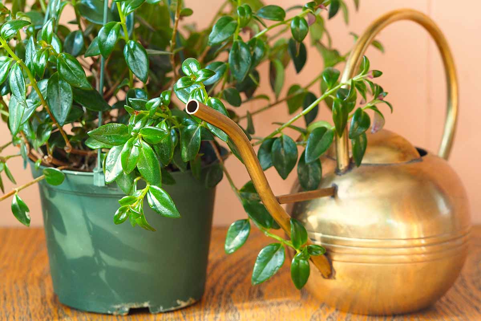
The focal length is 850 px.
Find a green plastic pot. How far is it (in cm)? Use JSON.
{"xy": [123, 246], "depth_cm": 73.1}
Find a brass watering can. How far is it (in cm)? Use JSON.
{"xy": [376, 206], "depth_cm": 71.4}
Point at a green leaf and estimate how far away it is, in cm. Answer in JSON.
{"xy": [59, 98], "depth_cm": 66.7}
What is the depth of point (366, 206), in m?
0.715
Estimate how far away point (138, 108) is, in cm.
65.4
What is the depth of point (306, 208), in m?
0.743
